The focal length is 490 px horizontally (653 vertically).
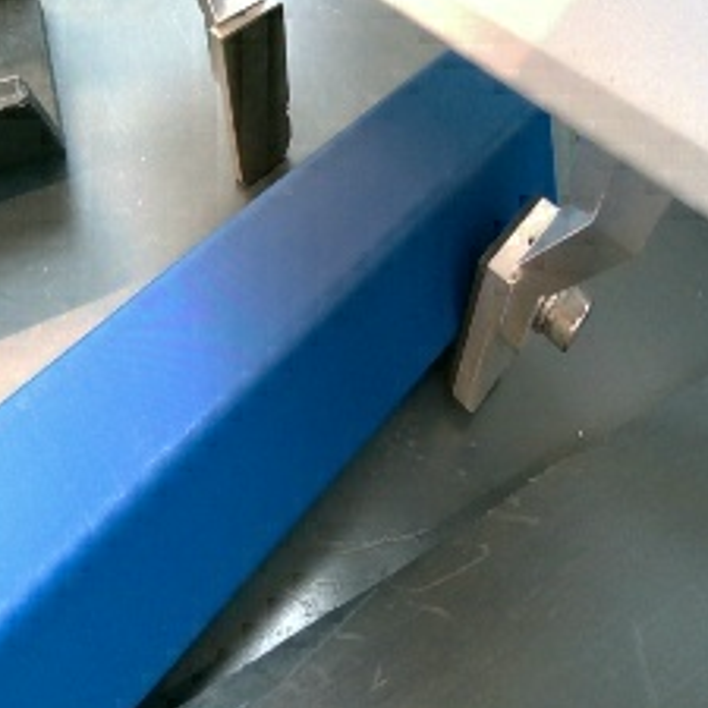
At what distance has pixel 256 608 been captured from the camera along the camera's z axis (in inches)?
4.34

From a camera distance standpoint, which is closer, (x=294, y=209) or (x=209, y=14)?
(x=294, y=209)

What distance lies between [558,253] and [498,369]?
3.4 cm

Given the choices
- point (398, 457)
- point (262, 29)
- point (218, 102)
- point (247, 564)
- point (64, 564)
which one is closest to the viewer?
point (64, 564)

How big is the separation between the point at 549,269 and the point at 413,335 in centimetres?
3.3

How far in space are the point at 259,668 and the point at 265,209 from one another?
0.073 metres

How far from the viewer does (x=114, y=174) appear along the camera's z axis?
6.47 inches

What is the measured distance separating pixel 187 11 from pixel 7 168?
93 mm

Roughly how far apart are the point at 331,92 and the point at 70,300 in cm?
10.9

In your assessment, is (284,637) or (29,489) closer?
(29,489)

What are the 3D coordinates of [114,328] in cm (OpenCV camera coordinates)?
(-4.8, -0.4, 9.6)

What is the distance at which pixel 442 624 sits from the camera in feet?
0.293

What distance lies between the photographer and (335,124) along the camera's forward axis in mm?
180

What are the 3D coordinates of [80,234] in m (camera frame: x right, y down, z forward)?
(-0.088, -0.029, 0.153)

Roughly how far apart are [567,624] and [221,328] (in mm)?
74

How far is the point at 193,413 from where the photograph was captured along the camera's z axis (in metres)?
0.089

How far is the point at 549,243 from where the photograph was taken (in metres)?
0.104

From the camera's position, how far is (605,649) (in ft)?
0.253

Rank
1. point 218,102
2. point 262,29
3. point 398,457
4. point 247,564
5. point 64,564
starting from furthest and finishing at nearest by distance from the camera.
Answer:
1. point 218,102
2. point 262,29
3. point 398,457
4. point 247,564
5. point 64,564

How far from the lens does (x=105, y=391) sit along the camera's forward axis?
90 mm

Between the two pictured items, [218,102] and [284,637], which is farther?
[218,102]

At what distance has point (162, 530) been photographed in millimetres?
88

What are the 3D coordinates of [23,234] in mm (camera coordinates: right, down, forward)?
(-106, -29, 151)
